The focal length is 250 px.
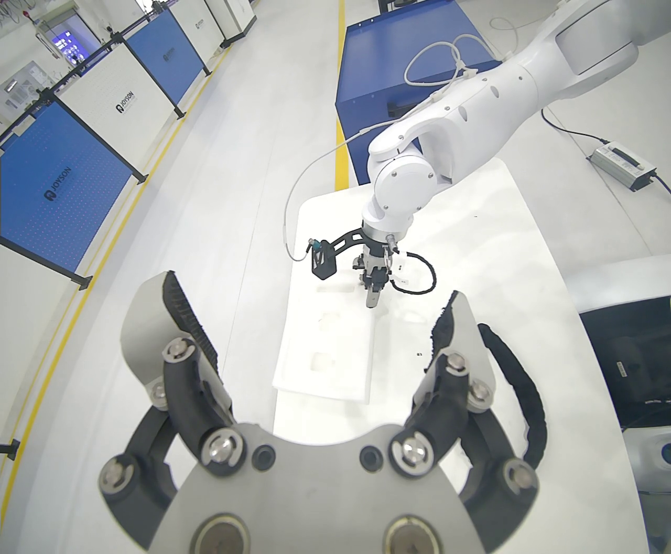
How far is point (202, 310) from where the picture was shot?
1.595 m

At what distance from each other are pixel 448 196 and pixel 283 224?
121.1 cm

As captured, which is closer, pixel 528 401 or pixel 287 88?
pixel 528 401

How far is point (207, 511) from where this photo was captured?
49mm

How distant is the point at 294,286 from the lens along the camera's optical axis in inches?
25.02

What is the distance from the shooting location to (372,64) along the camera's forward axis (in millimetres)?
728

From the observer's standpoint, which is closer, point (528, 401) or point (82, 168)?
point (528, 401)

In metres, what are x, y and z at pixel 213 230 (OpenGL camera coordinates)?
(-0.860, 0.409, -1.976)

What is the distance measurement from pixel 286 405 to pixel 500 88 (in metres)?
0.618

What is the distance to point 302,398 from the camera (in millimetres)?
526

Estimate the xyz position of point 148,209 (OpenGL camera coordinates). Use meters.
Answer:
(-1.813, 0.753, -2.556)

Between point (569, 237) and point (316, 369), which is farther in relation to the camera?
point (569, 237)

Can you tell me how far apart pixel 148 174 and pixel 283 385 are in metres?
3.612

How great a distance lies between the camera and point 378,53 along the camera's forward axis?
0.761m

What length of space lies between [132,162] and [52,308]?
6.268ft

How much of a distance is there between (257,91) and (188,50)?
195.3 centimetres

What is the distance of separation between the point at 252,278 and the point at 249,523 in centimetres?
158.3

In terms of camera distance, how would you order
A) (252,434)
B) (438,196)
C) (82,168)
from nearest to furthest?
(252,434), (438,196), (82,168)

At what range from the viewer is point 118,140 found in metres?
2.782

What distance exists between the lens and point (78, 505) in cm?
119.2

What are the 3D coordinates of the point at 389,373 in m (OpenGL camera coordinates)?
(0.136, -0.182, -0.497)

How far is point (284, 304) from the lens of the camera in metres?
1.399

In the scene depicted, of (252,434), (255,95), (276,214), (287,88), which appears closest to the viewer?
(252,434)
